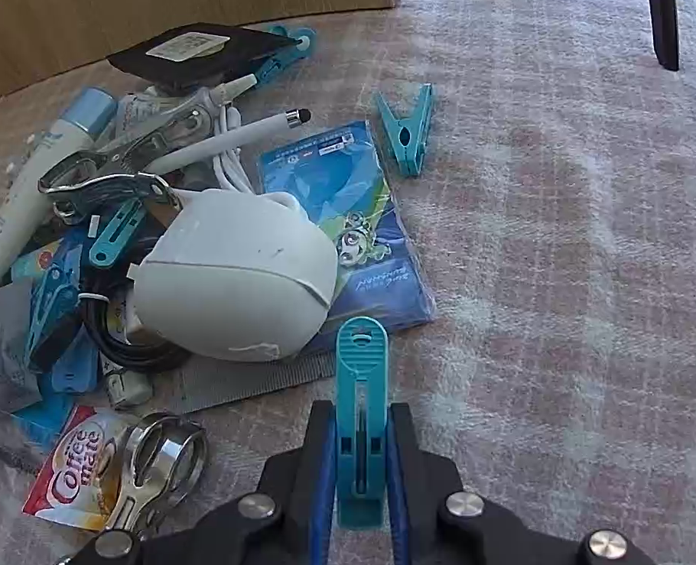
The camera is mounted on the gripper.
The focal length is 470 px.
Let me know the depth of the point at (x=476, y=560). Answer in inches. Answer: 2.5 in
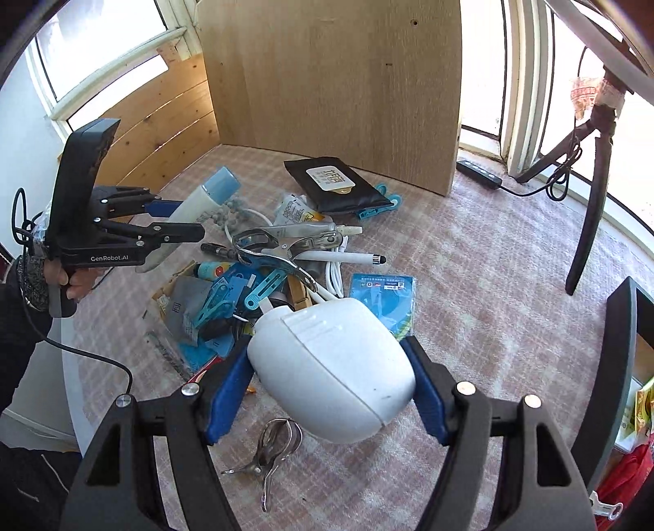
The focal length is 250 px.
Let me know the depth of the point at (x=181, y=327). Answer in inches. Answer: 8.7 in
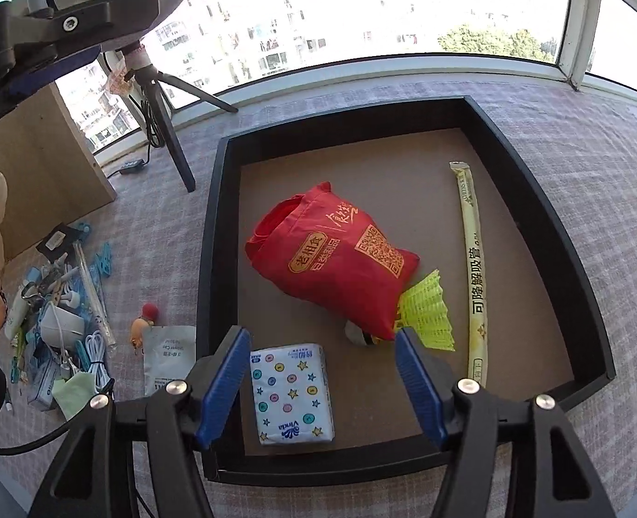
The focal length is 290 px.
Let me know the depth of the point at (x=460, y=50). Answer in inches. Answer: 15.1 in
